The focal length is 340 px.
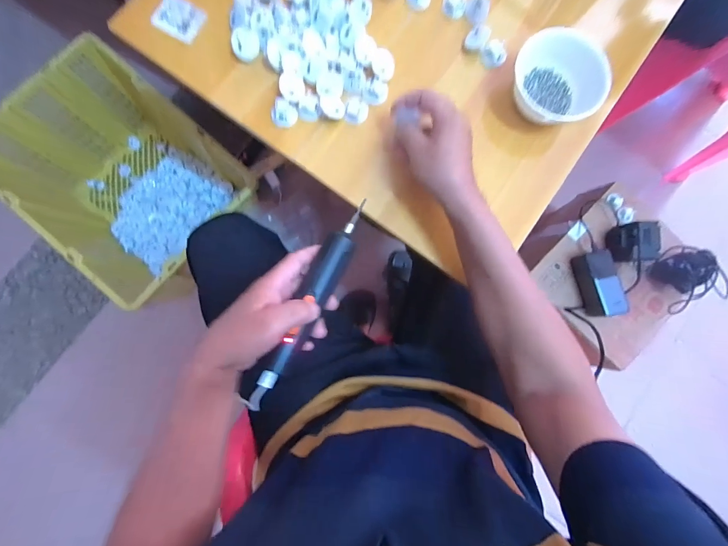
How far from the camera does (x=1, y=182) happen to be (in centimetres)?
71.2

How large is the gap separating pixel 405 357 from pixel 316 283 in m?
0.205

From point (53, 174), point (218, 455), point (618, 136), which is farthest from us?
point (618, 136)

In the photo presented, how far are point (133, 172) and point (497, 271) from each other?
95.3 centimetres

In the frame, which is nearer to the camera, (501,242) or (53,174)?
(501,242)

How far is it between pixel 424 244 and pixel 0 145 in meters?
0.880

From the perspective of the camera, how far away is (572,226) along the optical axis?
0.728 meters

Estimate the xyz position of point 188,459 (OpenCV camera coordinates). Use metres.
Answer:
(-0.165, 0.176, 0.318)

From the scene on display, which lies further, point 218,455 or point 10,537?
point 10,537

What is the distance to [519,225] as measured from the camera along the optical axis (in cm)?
43.7

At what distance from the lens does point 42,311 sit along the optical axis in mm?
837

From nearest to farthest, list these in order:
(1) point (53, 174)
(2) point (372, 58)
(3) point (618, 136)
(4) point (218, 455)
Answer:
(4) point (218, 455), (2) point (372, 58), (1) point (53, 174), (3) point (618, 136)

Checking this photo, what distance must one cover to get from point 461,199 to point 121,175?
929 millimetres

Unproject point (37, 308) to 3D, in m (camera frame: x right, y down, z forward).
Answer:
(-0.817, 0.089, 0.847)

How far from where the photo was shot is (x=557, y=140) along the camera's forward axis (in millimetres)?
430

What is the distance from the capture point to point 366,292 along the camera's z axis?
0.856 meters

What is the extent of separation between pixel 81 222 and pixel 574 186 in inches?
56.62

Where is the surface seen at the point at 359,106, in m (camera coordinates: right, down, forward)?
(-0.006, -0.209, 0.424)

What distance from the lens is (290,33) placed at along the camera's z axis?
430mm

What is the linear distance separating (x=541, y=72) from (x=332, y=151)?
11.63 inches

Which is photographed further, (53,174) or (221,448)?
(53,174)

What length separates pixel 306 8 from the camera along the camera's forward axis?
0.432 meters

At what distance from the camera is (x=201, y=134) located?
0.675 m
